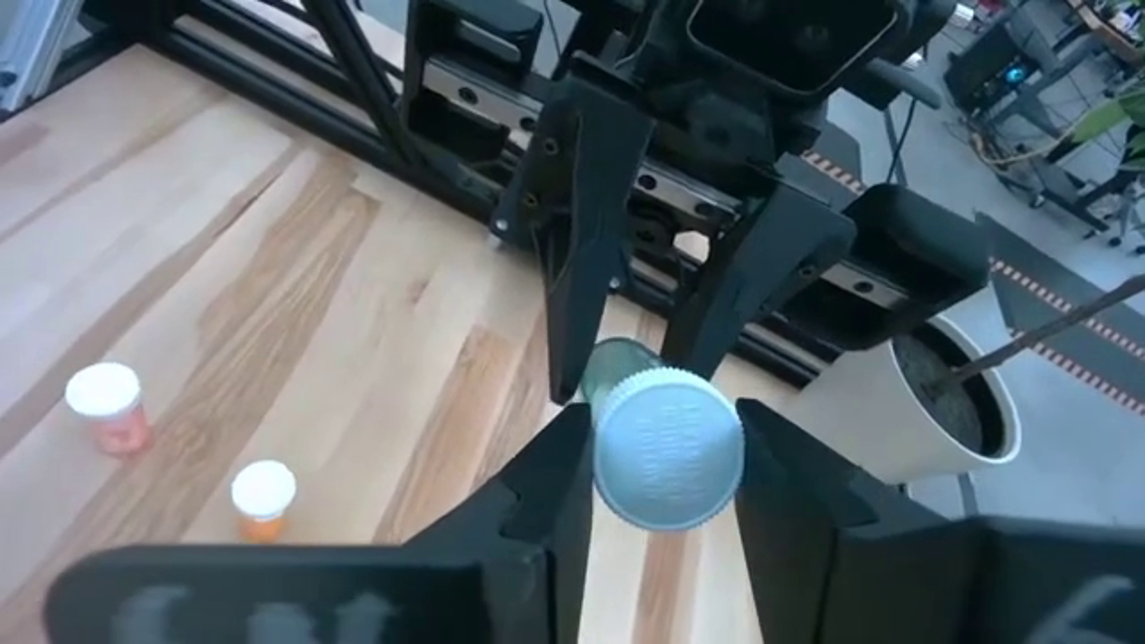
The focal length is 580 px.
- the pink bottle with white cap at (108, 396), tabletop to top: 6.3cm.
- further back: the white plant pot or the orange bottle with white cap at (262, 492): The white plant pot.
